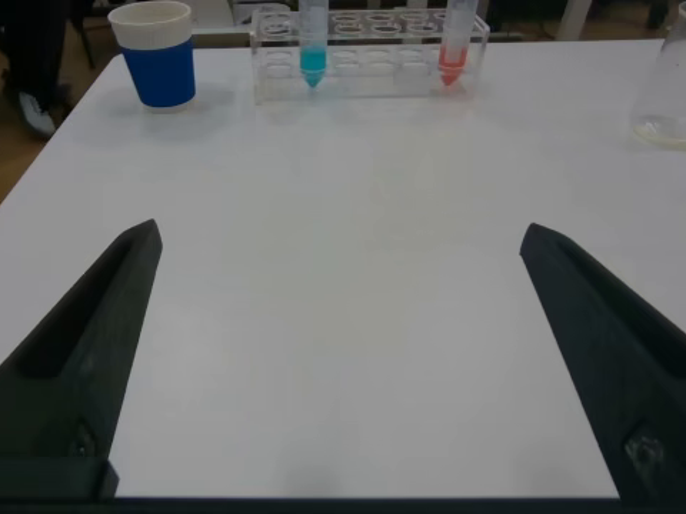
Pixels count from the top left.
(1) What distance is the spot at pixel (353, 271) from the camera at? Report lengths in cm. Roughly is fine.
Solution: ~31 cm
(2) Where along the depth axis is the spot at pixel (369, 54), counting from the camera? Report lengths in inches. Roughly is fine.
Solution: ~21 in
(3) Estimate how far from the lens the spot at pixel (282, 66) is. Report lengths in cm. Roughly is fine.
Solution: ~52 cm
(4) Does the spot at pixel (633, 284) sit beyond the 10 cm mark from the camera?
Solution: Yes
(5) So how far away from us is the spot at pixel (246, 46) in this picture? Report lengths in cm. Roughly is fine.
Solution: ~196 cm
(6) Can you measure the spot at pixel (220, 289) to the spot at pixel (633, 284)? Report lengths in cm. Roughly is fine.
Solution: ~27 cm
